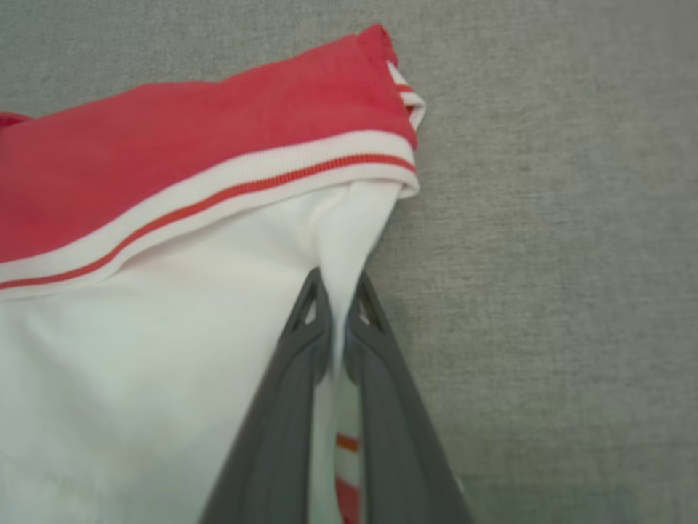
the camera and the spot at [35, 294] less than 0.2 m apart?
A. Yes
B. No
A
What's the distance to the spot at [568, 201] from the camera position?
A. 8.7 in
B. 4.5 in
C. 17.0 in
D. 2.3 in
B
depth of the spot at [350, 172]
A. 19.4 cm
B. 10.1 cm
B
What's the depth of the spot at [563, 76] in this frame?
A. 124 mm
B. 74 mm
A
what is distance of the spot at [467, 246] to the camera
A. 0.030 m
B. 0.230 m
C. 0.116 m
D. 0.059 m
C
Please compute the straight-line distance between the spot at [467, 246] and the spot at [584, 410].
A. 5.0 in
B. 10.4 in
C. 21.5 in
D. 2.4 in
D
